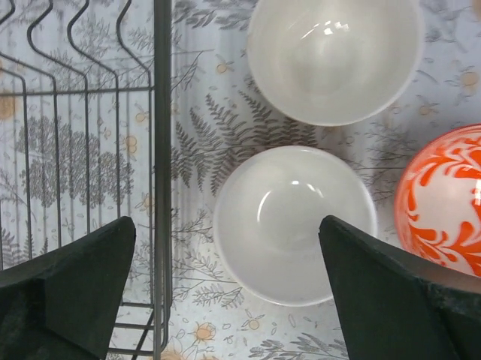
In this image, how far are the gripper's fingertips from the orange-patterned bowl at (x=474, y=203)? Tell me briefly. I'd put it at 8.7 inches.
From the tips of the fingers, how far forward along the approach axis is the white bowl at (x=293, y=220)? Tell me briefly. Roughly 3.1 inches.
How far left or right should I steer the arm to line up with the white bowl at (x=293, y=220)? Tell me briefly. Roughly 2.3 inches to the right for the white bowl at (x=293, y=220).
